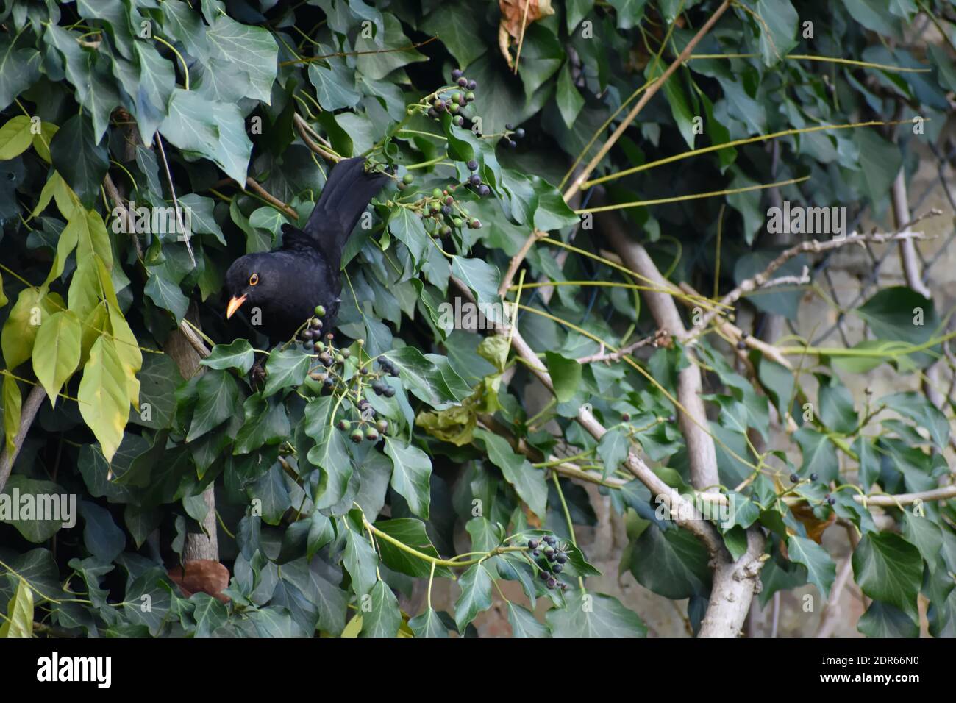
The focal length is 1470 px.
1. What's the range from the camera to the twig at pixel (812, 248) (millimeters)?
1191 mm.
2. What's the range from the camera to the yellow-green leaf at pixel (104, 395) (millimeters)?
902 mm.
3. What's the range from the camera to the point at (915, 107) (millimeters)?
1437 mm.
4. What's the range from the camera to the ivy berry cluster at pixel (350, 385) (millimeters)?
909 mm.
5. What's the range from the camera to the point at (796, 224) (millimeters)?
1396 mm.
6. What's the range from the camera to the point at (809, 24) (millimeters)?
1337 mm.
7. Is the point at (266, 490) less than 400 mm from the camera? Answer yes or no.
No.
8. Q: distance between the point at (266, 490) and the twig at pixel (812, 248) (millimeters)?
498 mm.
